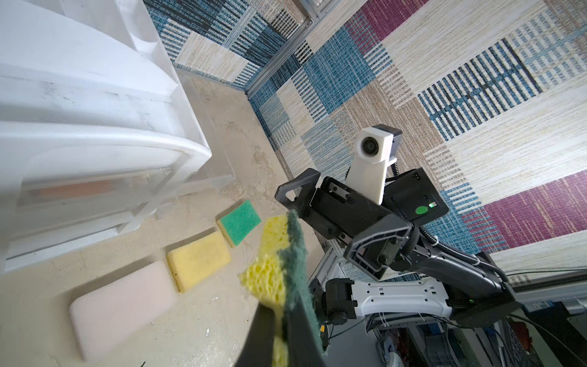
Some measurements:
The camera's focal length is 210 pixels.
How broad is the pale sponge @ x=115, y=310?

7.1 cm.

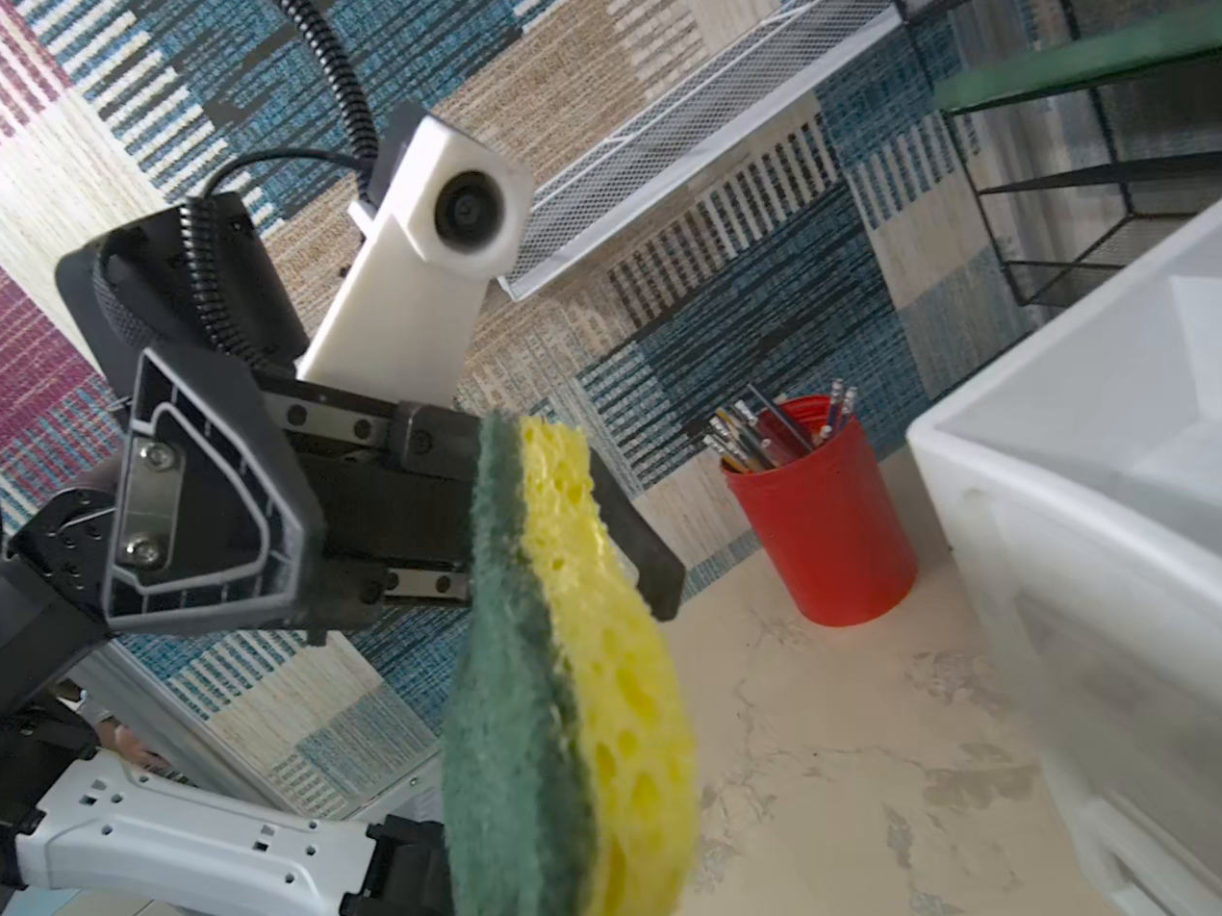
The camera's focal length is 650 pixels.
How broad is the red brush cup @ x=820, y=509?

10.0 cm.

